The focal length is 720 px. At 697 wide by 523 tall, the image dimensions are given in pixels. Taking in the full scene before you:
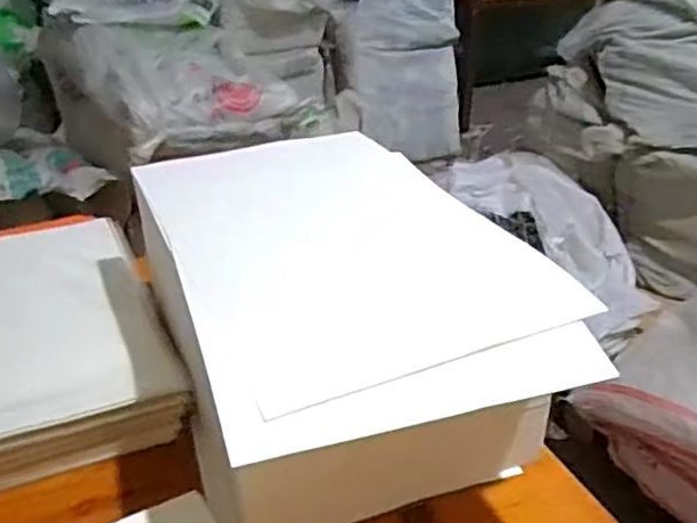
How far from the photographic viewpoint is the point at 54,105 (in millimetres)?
2331

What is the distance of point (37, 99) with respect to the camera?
2.296 m

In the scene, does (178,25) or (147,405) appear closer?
(147,405)

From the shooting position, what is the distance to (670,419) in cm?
129.0

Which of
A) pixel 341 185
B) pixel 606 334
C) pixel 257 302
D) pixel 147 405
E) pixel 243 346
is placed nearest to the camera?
pixel 243 346

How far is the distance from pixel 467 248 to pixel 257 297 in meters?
0.190

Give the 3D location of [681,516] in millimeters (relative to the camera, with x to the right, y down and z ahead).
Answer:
(621, 477, 1366)

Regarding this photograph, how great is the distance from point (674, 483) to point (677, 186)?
33.12 inches

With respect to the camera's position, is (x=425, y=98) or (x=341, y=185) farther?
(x=425, y=98)

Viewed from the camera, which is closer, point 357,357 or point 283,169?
point 357,357

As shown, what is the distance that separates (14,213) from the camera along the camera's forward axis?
166.7 centimetres

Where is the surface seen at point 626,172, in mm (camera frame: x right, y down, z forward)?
(781, -249, 2054)

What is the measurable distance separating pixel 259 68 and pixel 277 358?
77.47 inches

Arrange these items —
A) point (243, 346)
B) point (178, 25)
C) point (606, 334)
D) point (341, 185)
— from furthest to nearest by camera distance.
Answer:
point (178, 25), point (606, 334), point (341, 185), point (243, 346)

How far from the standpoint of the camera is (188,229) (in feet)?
2.046

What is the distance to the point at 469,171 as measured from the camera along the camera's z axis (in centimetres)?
196.1

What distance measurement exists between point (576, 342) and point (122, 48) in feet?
5.595

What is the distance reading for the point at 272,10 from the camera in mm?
2241

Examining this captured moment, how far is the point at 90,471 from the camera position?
605 mm

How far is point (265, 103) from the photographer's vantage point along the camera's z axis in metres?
1.861

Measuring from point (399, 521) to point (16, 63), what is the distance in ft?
6.984

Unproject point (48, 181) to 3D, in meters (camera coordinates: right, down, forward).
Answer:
(-0.728, -0.193, 1.722)

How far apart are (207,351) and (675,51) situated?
5.585 feet
